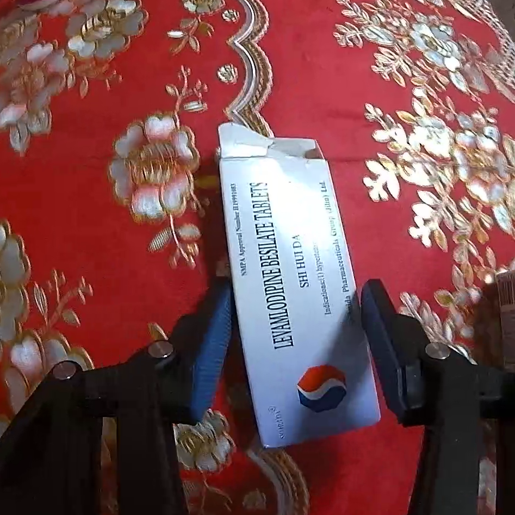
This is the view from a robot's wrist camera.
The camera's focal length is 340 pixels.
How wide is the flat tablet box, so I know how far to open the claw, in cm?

approx. 4.4 cm

